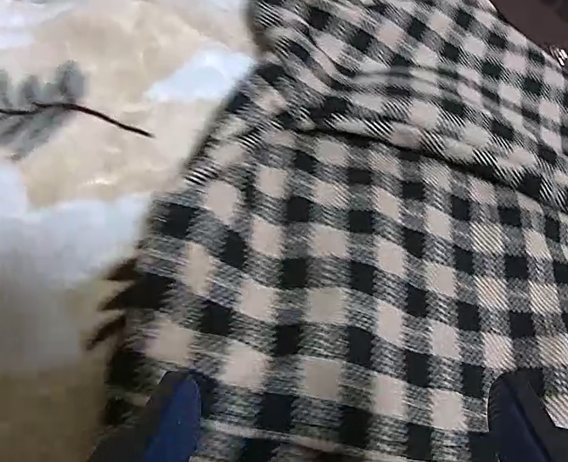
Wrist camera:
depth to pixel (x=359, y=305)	18.5 centimeters.
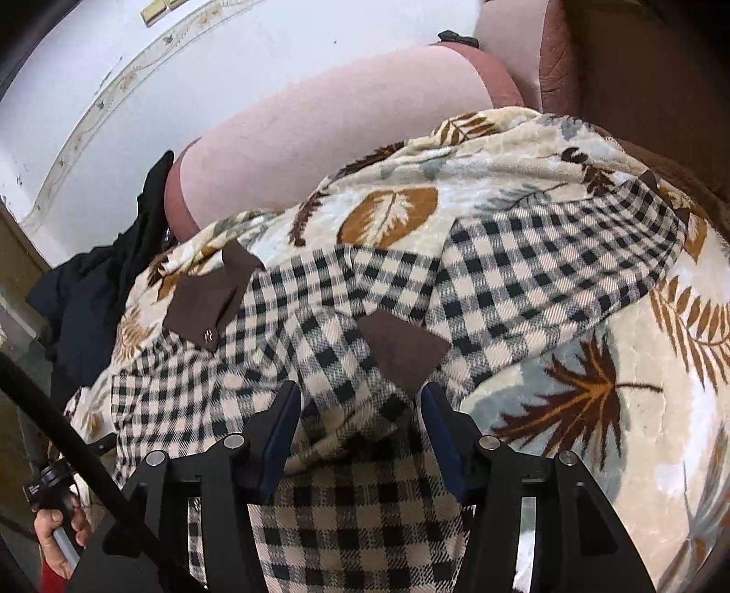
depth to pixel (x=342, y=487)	14.4 centimeters.
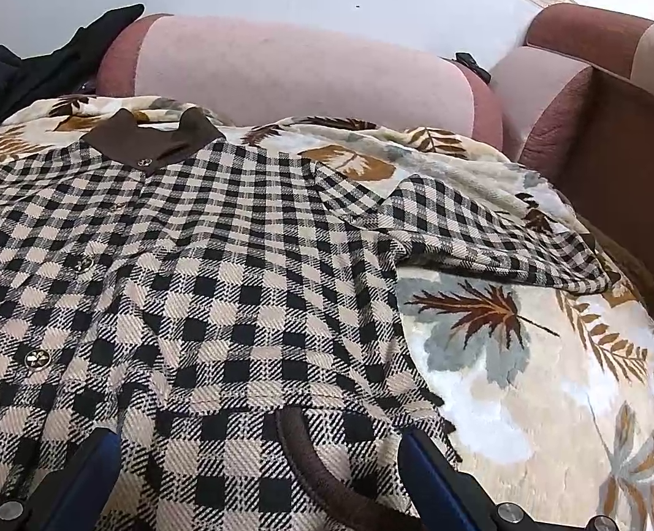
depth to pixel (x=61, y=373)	13.3 centimeters.
